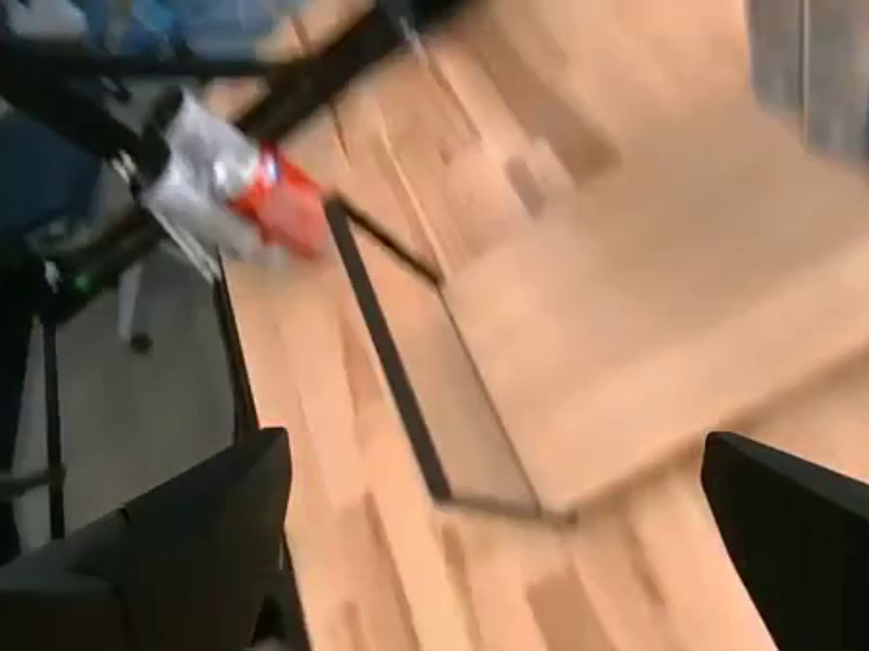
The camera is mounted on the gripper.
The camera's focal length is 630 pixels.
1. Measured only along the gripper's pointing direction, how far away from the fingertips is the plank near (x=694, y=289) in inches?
11.2 inches
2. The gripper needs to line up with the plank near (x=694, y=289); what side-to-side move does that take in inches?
Right by 5.5 inches
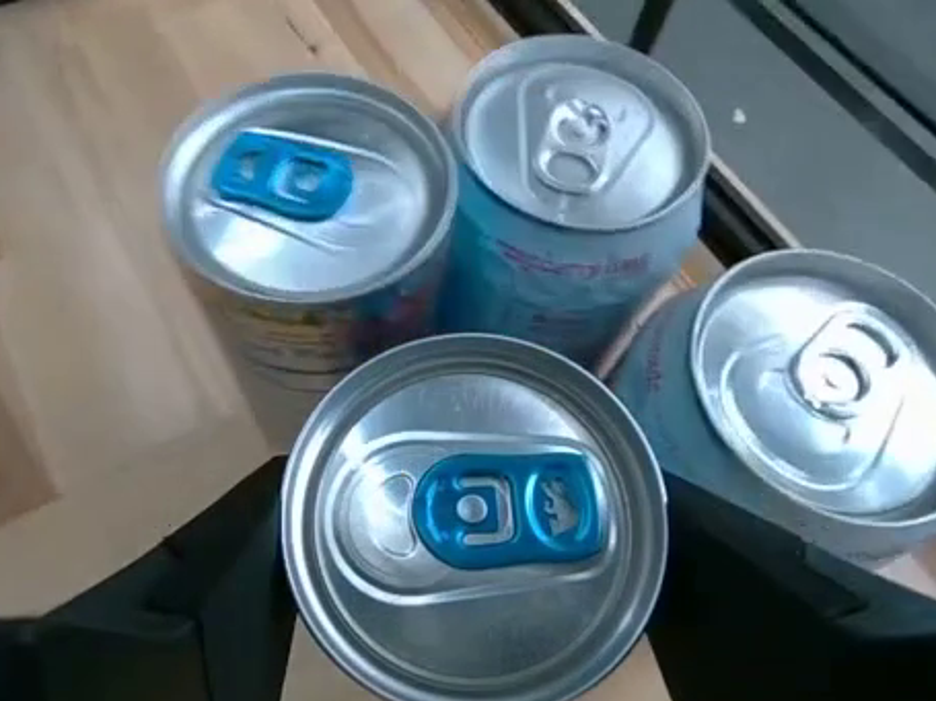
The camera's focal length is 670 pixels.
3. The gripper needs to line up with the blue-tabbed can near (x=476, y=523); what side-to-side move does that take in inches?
Left by 0.1 inches
